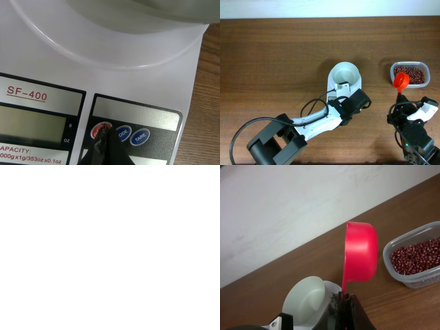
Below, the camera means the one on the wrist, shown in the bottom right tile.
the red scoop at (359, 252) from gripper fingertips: 3.3 cm.
